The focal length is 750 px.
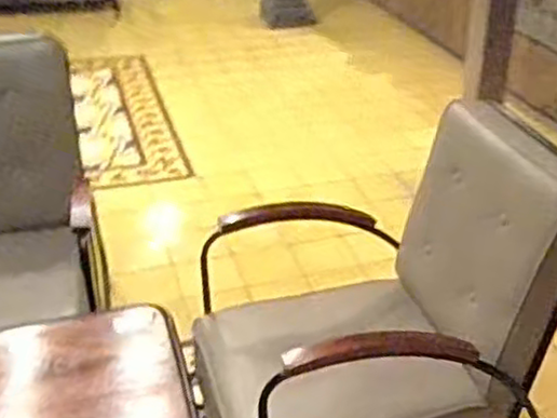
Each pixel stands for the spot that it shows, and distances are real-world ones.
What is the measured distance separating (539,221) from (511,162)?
15.4 centimetres

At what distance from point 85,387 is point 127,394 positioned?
3.40 inches

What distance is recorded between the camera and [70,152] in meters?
2.29

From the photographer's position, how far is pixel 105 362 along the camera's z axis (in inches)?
65.12

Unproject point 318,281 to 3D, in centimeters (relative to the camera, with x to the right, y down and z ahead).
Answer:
(13.9, 24.5, 255.5)

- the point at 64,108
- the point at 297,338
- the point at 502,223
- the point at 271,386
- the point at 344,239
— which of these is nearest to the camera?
the point at 271,386

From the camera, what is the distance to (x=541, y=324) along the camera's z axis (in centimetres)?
147.9

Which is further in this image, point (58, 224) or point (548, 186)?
point (58, 224)

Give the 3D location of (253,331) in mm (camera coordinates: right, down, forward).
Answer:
(-56, 281, 1760)

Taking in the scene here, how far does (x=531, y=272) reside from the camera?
1.44 m

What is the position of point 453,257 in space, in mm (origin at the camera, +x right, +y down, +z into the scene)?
(404, 113, 1705)

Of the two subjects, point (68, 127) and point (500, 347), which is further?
point (68, 127)

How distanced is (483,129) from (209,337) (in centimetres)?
78.2

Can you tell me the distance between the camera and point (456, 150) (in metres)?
1.69

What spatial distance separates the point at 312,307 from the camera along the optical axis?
176.7cm

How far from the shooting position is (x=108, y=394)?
1640 mm

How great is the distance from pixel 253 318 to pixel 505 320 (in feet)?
1.92

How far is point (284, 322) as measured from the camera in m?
1.76

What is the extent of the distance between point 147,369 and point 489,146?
2.904ft

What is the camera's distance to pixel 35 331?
1756mm

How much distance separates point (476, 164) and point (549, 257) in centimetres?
30.1

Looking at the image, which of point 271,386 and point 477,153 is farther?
point 477,153

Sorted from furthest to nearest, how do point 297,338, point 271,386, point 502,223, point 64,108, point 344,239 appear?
point 344,239 → point 64,108 → point 297,338 → point 502,223 → point 271,386
